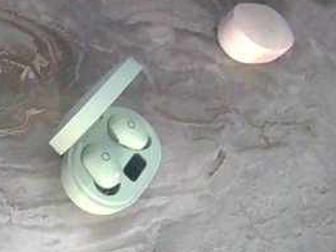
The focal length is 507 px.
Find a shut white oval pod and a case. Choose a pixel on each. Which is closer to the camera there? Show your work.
Shut white oval pod: pixel (256, 34), depth ≈ 34.7 cm
Case: pixel (110, 152), depth ≈ 23.4 cm
Compare the depths: 23.4 < 34.7
Closer to the camera: case
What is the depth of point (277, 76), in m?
0.379
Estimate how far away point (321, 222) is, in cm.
31.7
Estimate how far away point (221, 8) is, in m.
0.389
